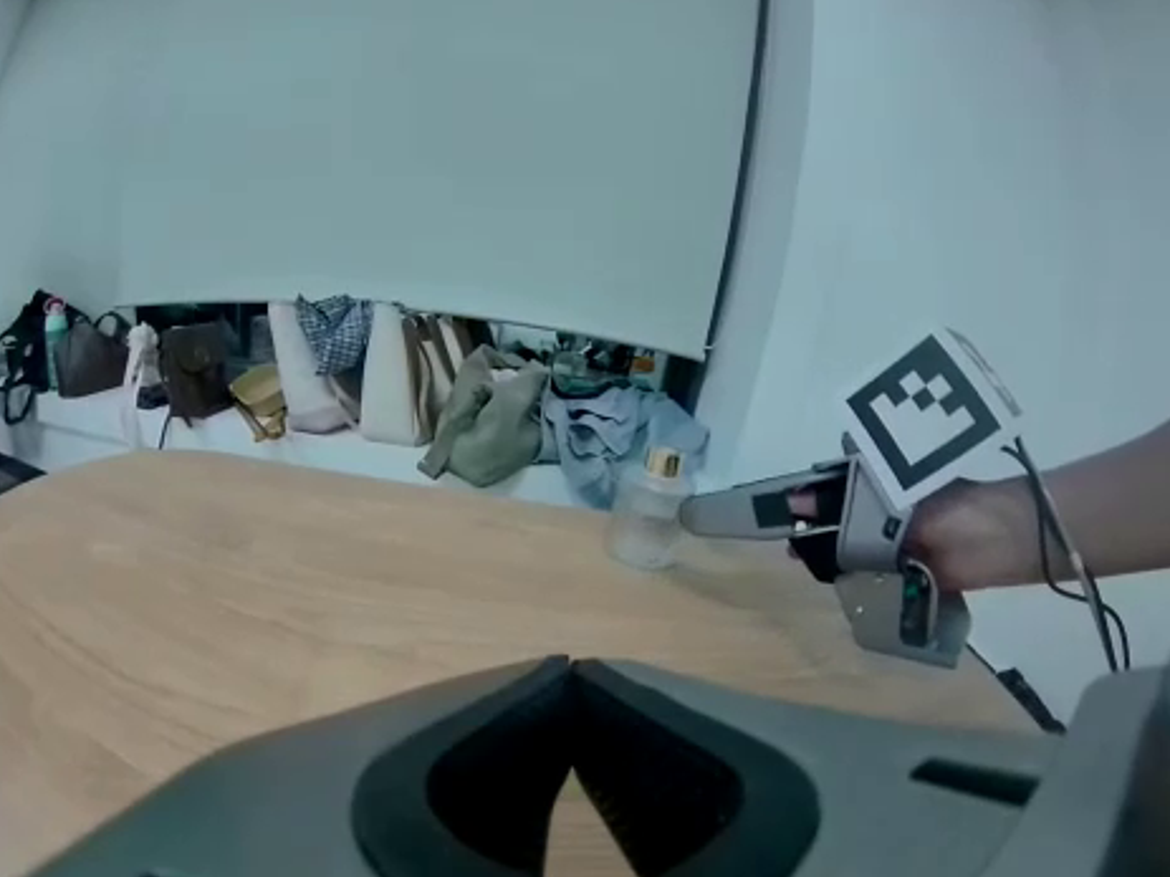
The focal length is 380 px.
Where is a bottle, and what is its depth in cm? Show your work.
Pixel: (643, 529)
Edge pixels: (634, 564), (666, 447)
Span in the image = √((666 − 634)² + (564 − 447)²) = 121 px
Actual span ≈ 10.4 cm
Distance from the camera = focal length × actual span ÷ span in the image = 380 × 10.4 ÷ 121 = 32.7 cm
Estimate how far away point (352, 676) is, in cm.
18.1
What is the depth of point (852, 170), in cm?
49.7
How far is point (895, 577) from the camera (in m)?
0.159
